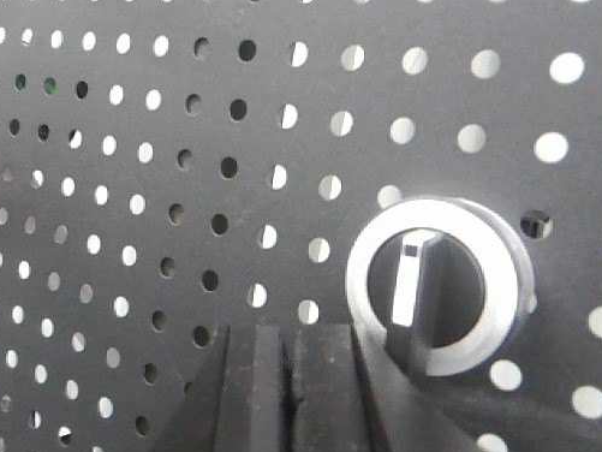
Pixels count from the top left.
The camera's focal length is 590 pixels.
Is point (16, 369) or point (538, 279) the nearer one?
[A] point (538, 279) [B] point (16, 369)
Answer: A
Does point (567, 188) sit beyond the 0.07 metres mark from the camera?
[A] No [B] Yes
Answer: B
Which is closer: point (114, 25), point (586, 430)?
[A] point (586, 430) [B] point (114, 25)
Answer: A
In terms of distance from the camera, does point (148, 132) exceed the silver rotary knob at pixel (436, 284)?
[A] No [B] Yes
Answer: B
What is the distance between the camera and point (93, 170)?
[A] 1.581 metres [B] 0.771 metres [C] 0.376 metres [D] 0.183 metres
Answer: D
